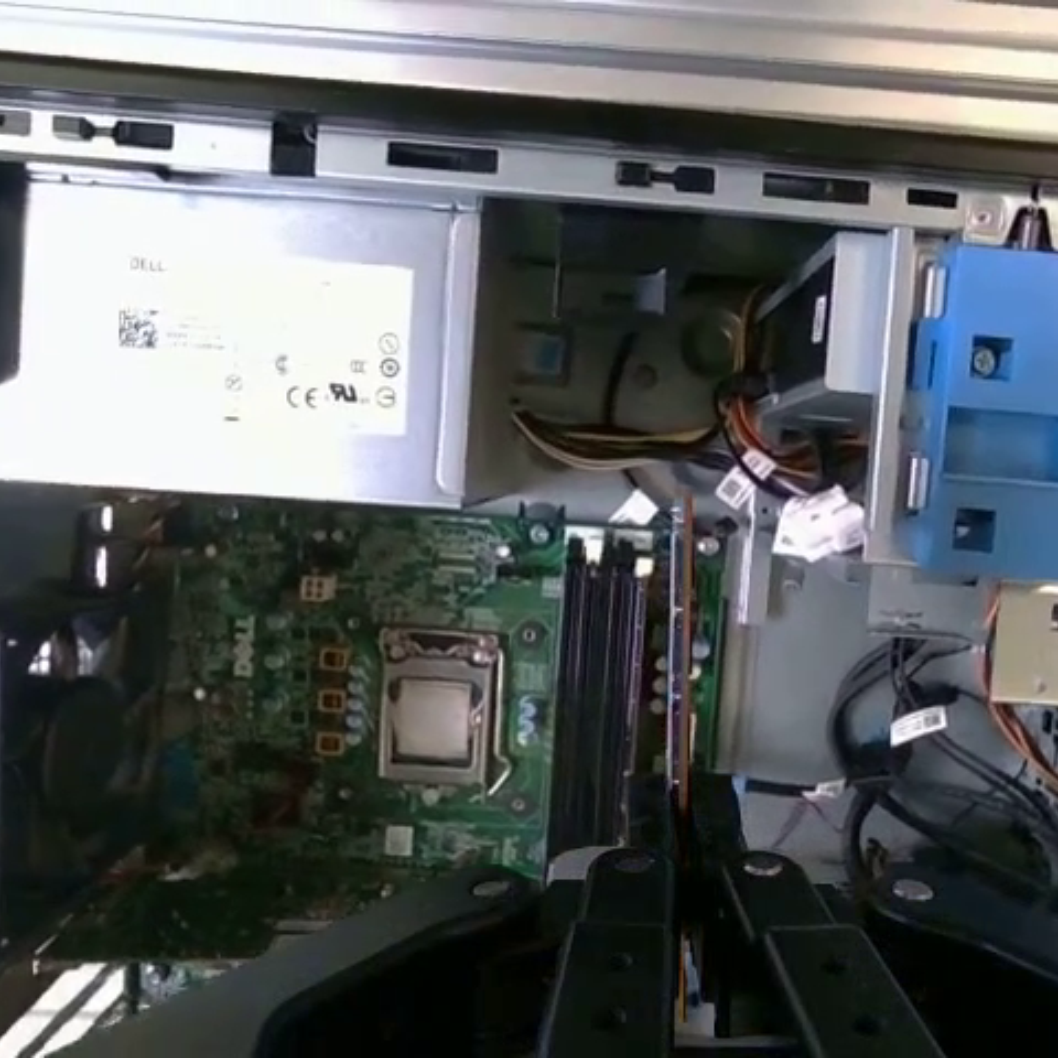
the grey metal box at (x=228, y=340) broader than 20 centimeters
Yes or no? no
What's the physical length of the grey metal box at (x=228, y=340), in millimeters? about 115 millimeters
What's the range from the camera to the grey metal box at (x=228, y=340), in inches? about 8.8 inches
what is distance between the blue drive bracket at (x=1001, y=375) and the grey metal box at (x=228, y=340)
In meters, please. about 0.198 meters
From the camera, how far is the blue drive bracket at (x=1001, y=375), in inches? about 8.7 inches
